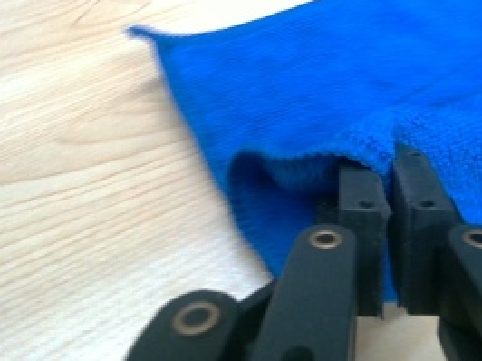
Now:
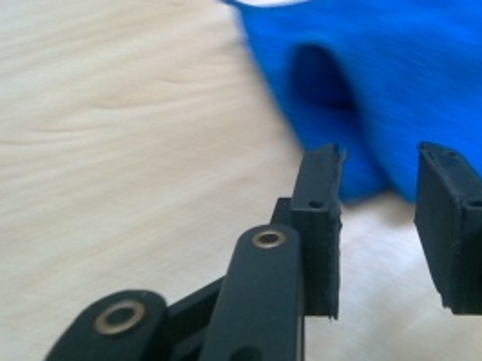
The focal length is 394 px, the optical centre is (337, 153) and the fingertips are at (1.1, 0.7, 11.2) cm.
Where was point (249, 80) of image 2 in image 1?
[174, 137]
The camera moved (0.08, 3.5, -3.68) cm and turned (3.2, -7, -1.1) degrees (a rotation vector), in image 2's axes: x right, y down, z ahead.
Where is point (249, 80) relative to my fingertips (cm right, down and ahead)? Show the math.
In image 1: (174, 137)
Lens distortion: small
Corrected for the turn = (174, 137) rotated by (-3.2, 7, 1.1) degrees = (228, 157)
Disparity in y = 157 - 80 = 77 px
Pixels from centre = 157 - 153 = 4 px
Depth = (focal length × move down - pixels from centre × move ahead) / disparity = (394 × 3.5 - 4 × (-3.68)) / 77 = (1379 - (-14.72)) / 77 = 1393.72 / 77 = 18.1 cm
Right of the camera = (x - centre x) × depth / focal length = (249 - 337) × 18.1 / 394 = -4.0 cm
Down from the camera = (y - centre y) × depth / focal length = (80 - 153) × 18.1 / 394 = -3.4 cm
Offset = (right, down, depth) - fingertips = (-4.0, -3.4, 18.1) - (1.1, 0.7, 11.2) = (-5.1, -4.1, 6.9) cm
Between the fingers? no
